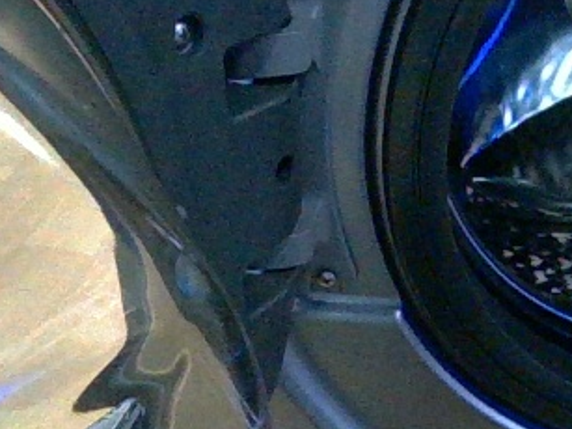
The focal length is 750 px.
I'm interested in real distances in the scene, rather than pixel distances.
Checking: how far is point <131, 41> from point <256, 222>? -> Approximately 9.2 cm.
What is the depth value of point <131, 41>? -> Approximately 19.5 cm.
Need depth of point <420, 181> from the camera. -> Approximately 32.0 cm.
What's nearer the camera in this picture, point <217, 183> or point <326, 377>? -> Point <217, 183>.
How far from the camera would you say point <541, 409> is? -> Approximately 38.5 cm.
